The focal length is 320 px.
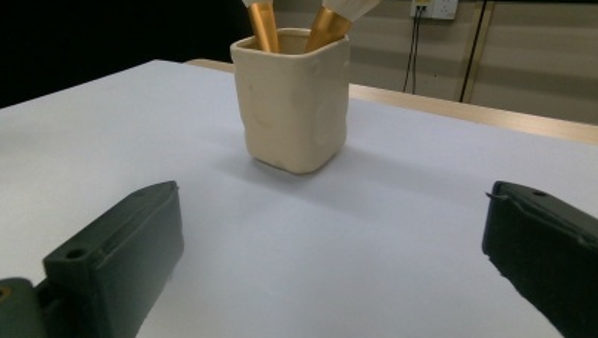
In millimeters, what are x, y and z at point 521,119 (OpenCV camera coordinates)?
(288, -64, 410)

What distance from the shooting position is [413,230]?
231 millimetres

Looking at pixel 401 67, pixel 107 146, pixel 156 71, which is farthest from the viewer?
pixel 401 67

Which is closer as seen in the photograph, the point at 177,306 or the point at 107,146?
the point at 177,306

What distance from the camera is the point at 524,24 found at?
1149 millimetres

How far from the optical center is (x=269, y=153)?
0.968 feet

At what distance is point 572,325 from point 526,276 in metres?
0.013

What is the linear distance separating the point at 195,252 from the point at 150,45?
96.4cm

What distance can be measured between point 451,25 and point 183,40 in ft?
3.342

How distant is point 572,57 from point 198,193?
55.55 inches

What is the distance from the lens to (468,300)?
0.602 feet

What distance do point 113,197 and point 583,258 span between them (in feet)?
1.023

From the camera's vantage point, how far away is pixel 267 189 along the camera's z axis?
0.926 feet

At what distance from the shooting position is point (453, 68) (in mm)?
1343

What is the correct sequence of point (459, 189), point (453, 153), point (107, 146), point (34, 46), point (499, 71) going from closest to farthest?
1. point (459, 189)
2. point (453, 153)
3. point (107, 146)
4. point (34, 46)
5. point (499, 71)

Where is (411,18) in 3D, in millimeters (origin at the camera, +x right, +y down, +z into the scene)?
(465, -620, 1319)

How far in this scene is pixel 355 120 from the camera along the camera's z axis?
380 mm

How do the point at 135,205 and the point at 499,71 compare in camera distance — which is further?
the point at 499,71

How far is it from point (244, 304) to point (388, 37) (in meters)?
1.449

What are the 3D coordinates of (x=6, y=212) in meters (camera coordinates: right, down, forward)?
(-0.247, 0.037, 0.274)

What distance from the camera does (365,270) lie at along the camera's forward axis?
8.08 inches

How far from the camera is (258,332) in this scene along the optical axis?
0.579 ft

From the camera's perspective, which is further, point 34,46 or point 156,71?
point 34,46
